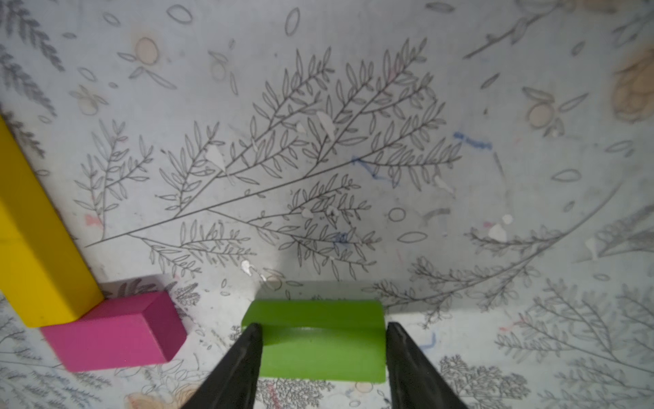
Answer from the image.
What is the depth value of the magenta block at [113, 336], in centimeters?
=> 10.6 cm
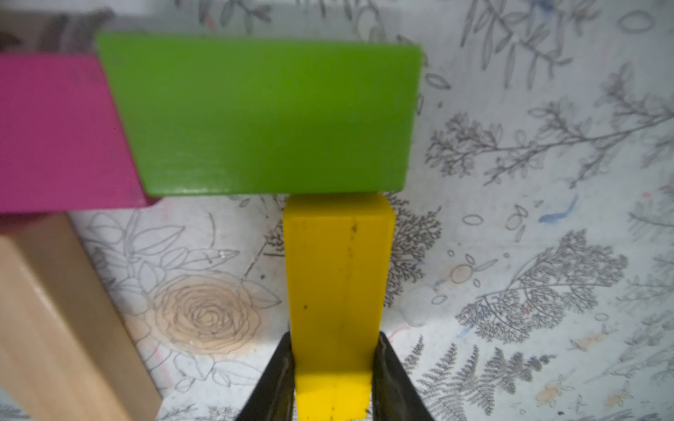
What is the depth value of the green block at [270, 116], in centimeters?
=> 5.0 cm
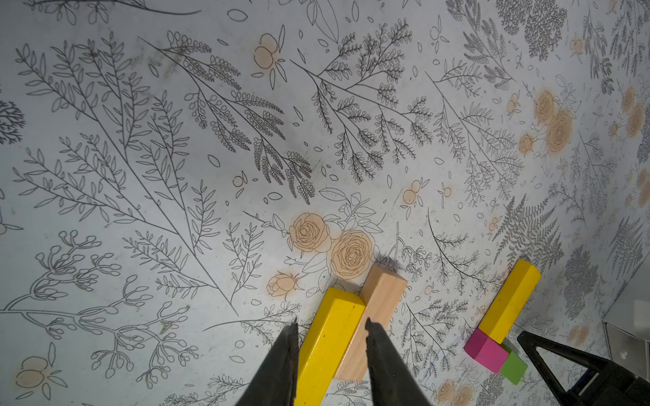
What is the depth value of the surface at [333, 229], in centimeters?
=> 16.9 cm
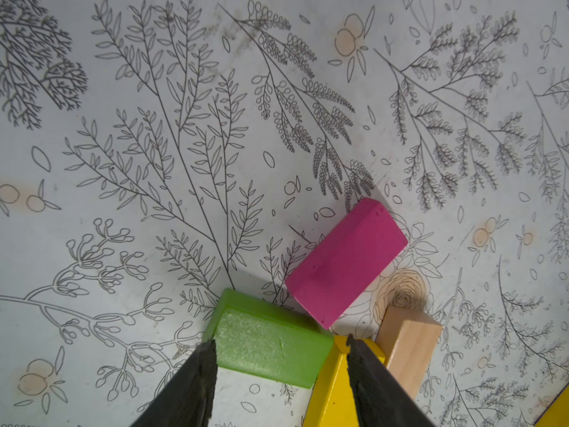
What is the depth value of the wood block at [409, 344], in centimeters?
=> 14.1 cm
